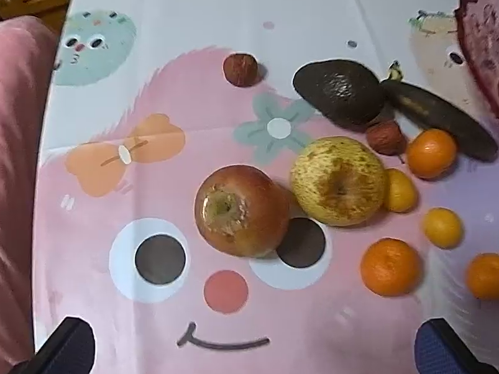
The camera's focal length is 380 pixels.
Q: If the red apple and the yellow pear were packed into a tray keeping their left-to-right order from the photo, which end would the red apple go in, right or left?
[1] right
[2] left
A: 2
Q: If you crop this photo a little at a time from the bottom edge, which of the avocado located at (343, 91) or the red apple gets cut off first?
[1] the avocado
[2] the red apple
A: 2
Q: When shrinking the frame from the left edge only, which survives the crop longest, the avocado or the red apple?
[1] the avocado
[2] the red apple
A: 1
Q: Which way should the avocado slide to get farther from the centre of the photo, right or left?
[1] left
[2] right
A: 2
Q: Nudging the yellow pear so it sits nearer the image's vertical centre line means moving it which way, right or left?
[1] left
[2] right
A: 1
